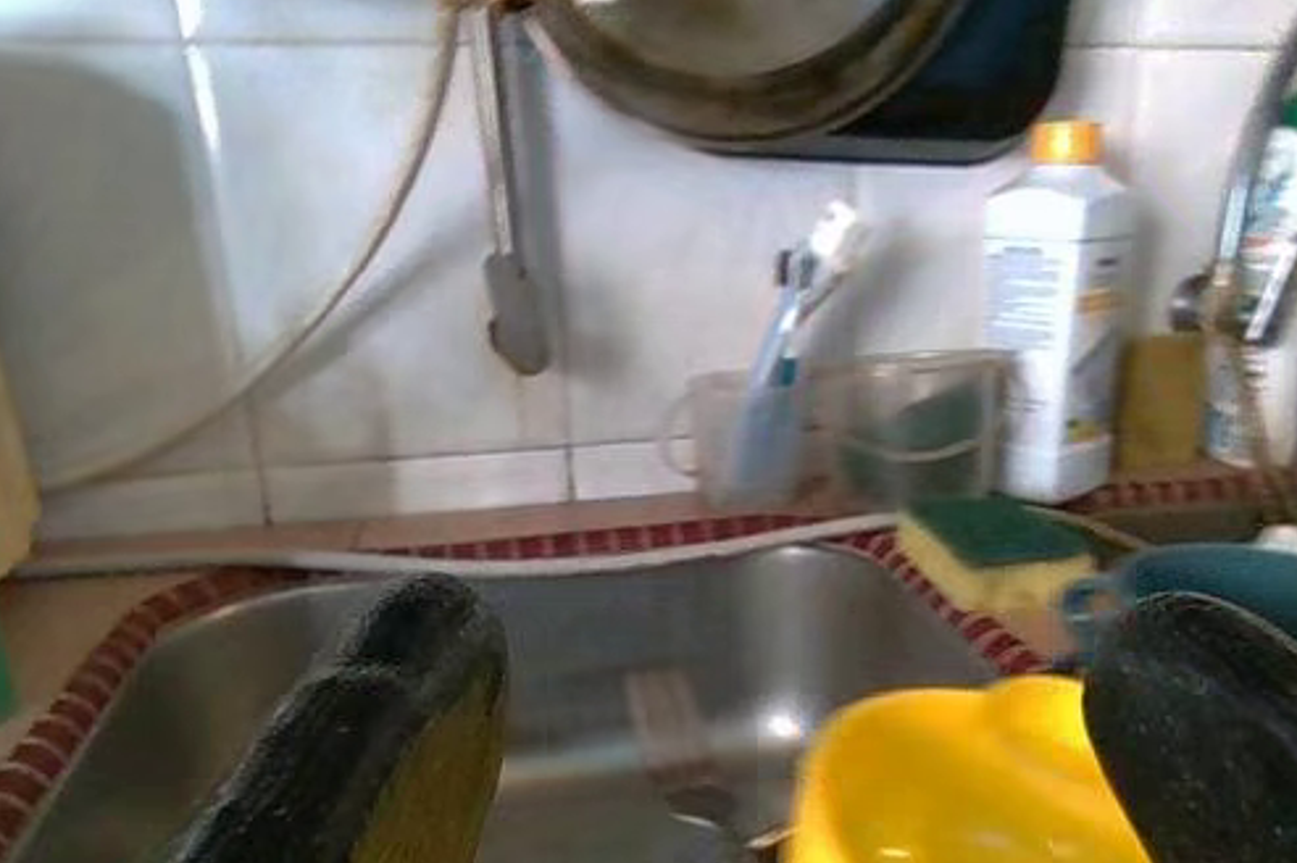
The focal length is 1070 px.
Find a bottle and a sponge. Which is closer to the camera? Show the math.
Bottle: at (1058, 227), depth ≈ 62.2 cm
Sponge: at (993, 556), depth ≈ 53.4 cm
Depths: 53.4 < 62.2
Closer to the camera: sponge
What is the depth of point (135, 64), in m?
0.57
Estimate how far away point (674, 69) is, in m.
0.57
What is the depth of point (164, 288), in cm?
60.8
